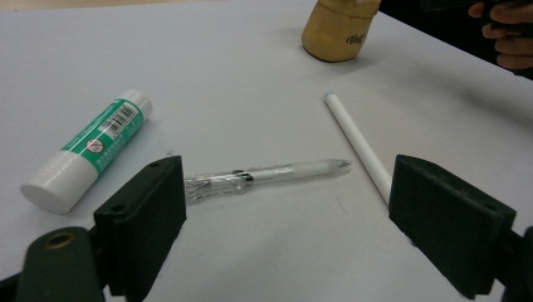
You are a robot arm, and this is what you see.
Operator: How broad is the glue stick @ (54,189)?
Robot: 2.4cm.
Operator: How far does the glue stick @ (54,189) extend at its longest?
Robot: 9.6cm.
Operator: Tell me how far into the scene the white pen @ (206,185) sits, measured from the camera.
Robot: 17.7cm.
Operator: Please compute the straight-line distance between the white stick @ (376,170) and the glue stick @ (54,189).
Robot: 20.8cm.
